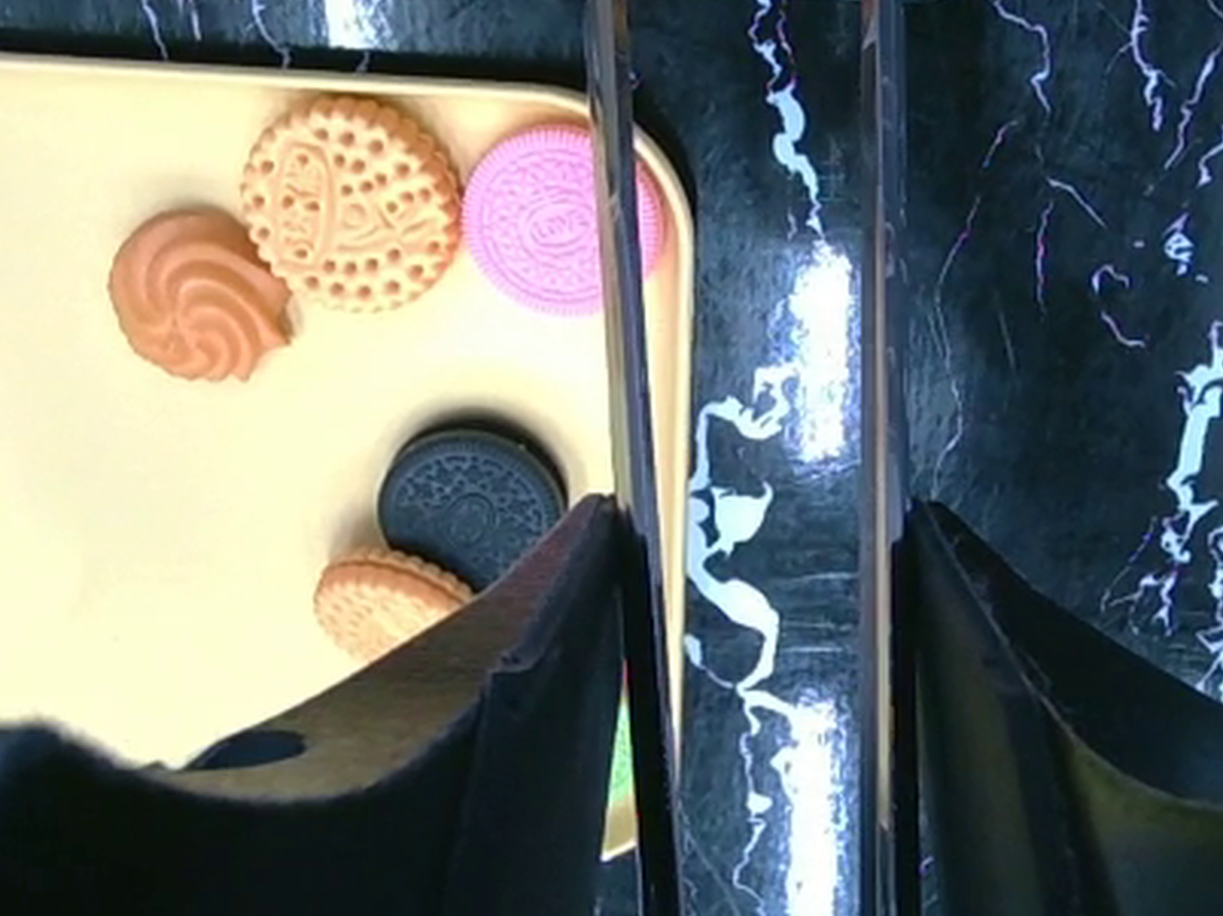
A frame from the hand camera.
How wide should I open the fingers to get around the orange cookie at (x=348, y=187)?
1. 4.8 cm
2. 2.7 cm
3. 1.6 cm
1. 4.8 cm
